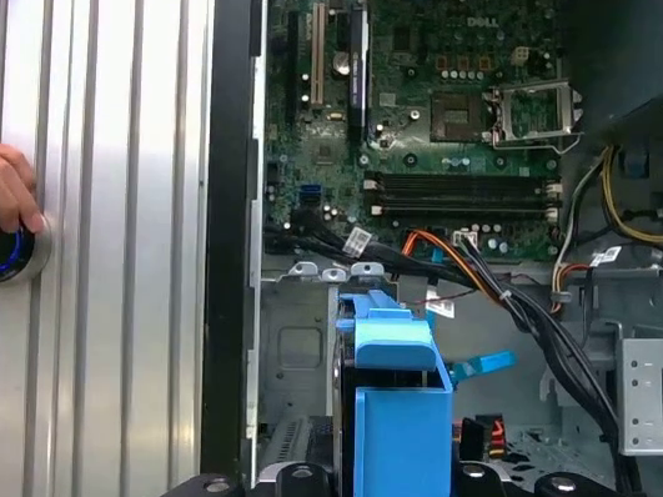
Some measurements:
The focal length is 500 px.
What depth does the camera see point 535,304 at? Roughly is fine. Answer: It's 347 millimeters away.
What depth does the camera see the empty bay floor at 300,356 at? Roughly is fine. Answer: It's 415 millimeters away.
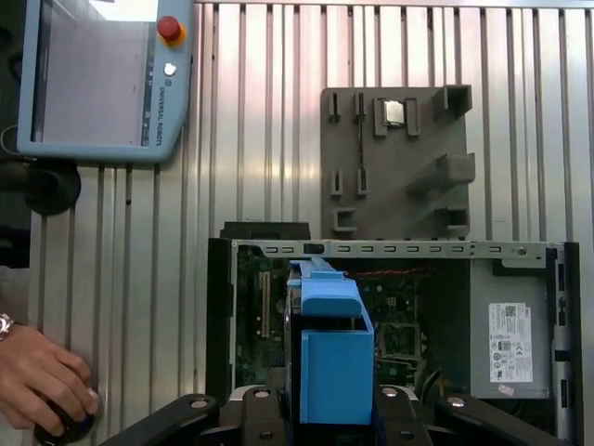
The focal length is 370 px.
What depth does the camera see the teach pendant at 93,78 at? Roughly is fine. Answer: It's 506 millimeters away.
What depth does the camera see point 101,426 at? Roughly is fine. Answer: It's 507 millimeters away.
